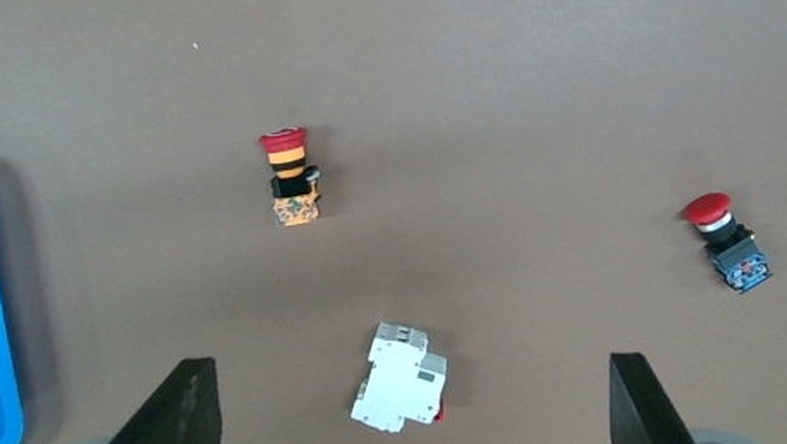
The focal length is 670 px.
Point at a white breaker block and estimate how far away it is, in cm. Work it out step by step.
Pixel: (399, 377)
Edge pixels: (389, 431), (420, 331)
Size in the image = sqrt((420 - 389)^2 + (431 - 331)^2) = 105 px
Actual size: about 8.5 cm
Depth = focal length * actual size / size in the image = 670 * 8.5 / 105 = 54.2 cm
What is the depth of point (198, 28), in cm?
56.2
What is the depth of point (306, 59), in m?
0.563
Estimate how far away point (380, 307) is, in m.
0.579
